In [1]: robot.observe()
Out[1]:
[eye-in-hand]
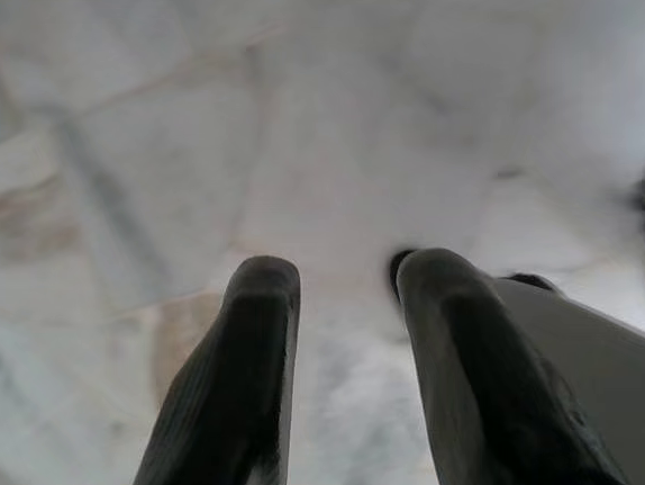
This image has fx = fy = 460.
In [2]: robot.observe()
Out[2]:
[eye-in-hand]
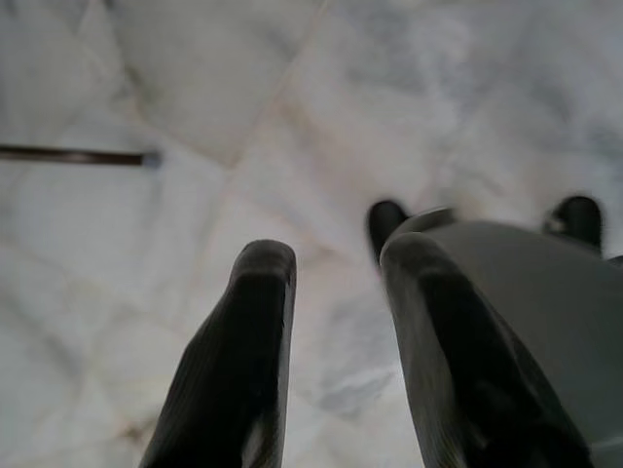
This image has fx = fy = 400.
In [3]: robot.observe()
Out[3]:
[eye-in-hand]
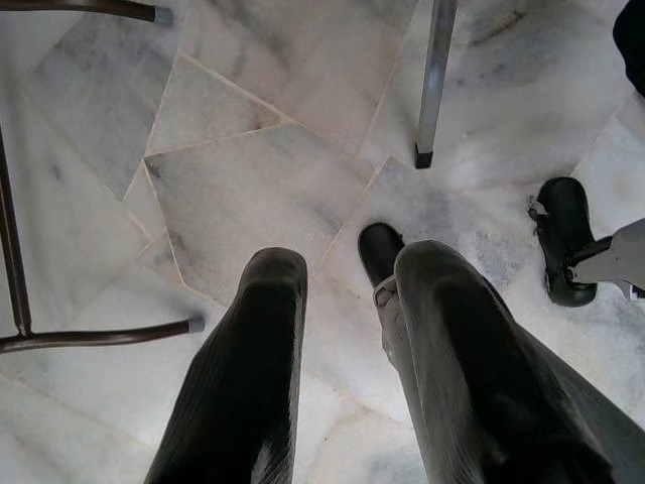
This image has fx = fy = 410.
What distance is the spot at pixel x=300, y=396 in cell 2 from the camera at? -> It's about 26.7 inches away.
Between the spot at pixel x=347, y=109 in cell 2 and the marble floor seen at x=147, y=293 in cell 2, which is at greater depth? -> The marble floor seen at x=147, y=293 in cell 2 is deeper.
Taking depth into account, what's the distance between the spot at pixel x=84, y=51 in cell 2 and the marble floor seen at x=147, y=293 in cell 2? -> Close to 16.2 inches.
